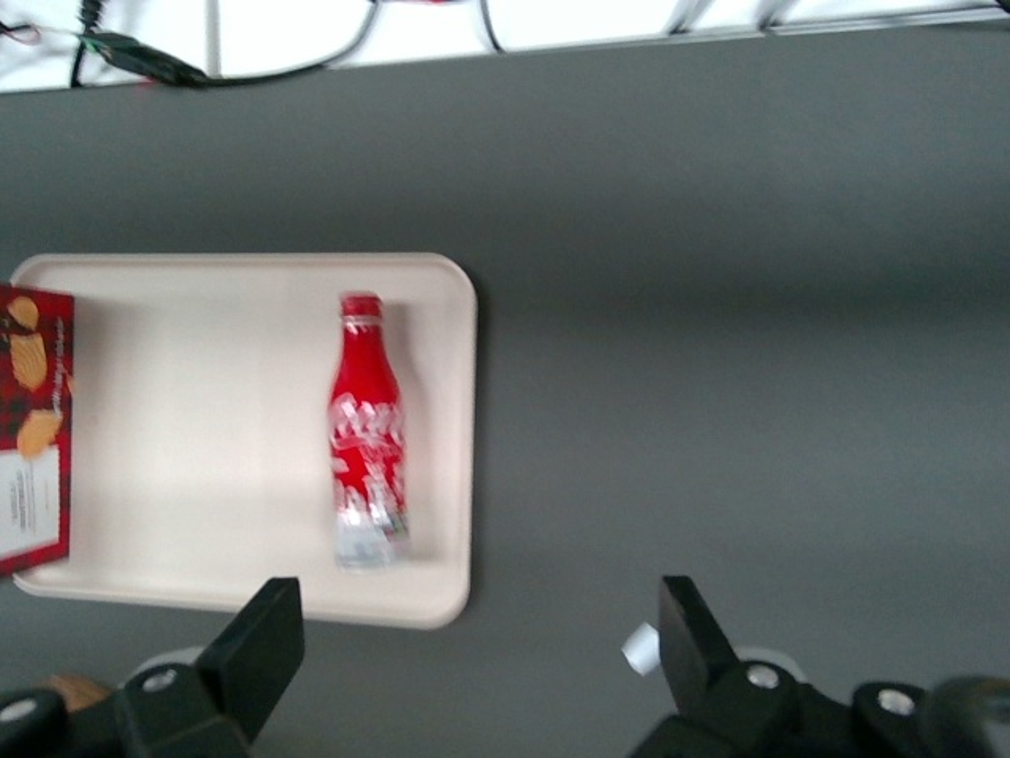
> In this image, is the bottle located at (366, 409) narrower than 3 cm?
no
> Give the 3D distance separating the tray located at (209, 354) and the bottle located at (366, 409).
approx. 15.5 cm
> What's the span of the bottle located at (366, 409) along its longest direction?
approx. 19.5 cm
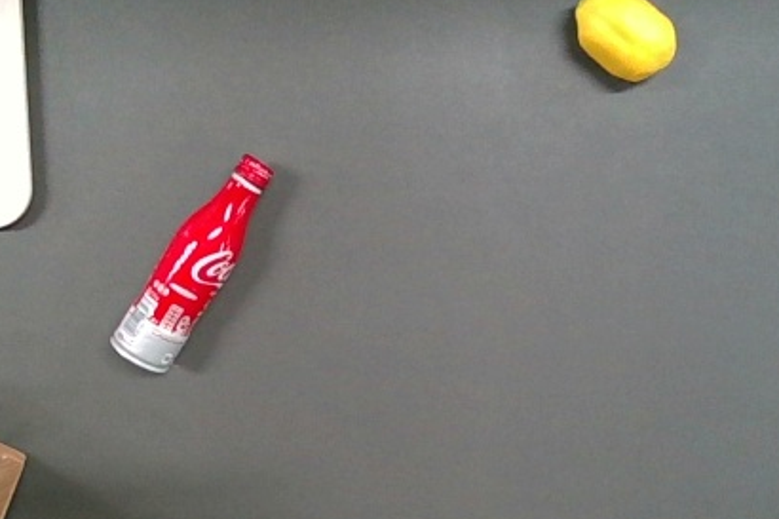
> Give the 3D distance separating the lemon located at (627, 35) and the bottle located at (196, 263).
approx. 36.6 cm
